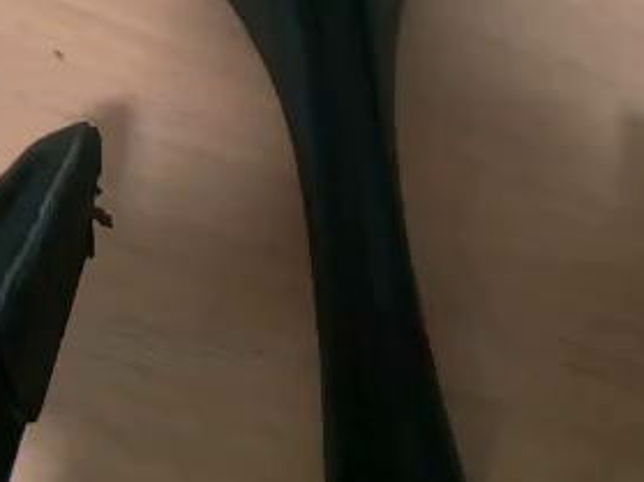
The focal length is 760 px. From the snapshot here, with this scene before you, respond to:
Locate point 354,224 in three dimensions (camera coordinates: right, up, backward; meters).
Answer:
(0.005, 0.003, -0.128)

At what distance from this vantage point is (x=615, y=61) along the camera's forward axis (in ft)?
0.504

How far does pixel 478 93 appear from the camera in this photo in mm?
153

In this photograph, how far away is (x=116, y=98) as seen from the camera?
151mm

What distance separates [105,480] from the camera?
131 mm

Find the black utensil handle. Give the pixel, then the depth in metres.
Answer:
(349, 220), 0.128 metres

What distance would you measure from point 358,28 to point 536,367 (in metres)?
0.071

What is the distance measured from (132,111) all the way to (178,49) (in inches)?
0.62

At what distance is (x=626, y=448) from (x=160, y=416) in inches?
3.24

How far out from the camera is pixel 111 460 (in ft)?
0.434

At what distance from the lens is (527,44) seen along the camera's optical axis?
0.154 metres

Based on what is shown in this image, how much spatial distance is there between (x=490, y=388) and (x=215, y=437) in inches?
1.95

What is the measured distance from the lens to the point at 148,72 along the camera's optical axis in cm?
15.1

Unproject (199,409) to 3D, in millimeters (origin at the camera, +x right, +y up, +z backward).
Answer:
(-21, -29, -136)

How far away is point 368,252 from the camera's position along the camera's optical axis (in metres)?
0.127
